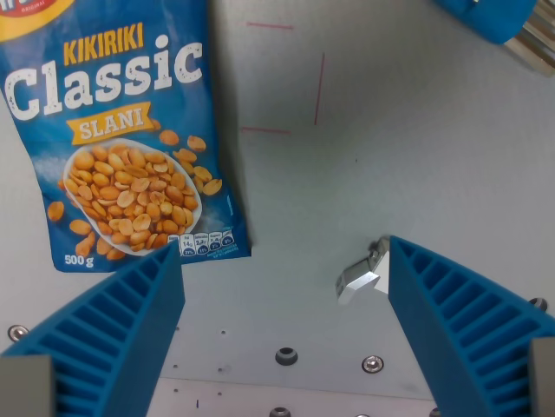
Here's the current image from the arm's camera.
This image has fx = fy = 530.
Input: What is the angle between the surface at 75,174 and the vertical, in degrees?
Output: 75°.
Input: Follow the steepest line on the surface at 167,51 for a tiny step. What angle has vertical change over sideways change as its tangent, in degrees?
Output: 8°.
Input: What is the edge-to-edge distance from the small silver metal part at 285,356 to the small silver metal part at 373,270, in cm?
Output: 6.7 centimetres.
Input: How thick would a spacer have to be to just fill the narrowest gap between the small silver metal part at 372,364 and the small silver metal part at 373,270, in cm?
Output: 7.1 centimetres.
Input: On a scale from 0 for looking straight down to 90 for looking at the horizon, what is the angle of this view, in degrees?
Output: 24°.
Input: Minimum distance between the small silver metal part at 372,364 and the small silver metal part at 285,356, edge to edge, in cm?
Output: 5.4 centimetres.
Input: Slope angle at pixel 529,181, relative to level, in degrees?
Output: 0°.
